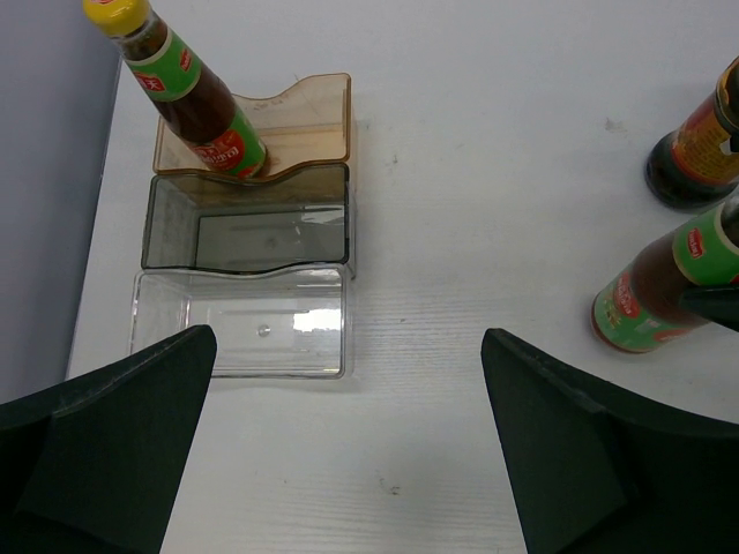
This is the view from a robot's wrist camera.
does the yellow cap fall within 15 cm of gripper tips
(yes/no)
no

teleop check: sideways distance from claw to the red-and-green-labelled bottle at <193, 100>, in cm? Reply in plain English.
The sideways correction needed to align the end effector with the red-and-green-labelled bottle at <193, 100> is 11.0 cm left.

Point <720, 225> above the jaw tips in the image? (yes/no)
Yes.

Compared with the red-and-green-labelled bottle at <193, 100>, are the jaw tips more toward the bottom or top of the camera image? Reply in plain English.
The jaw tips are closer to the bottom edge than the red-and-green-labelled bottle at <193, 100>.

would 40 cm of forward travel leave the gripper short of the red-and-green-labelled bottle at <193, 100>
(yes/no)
no

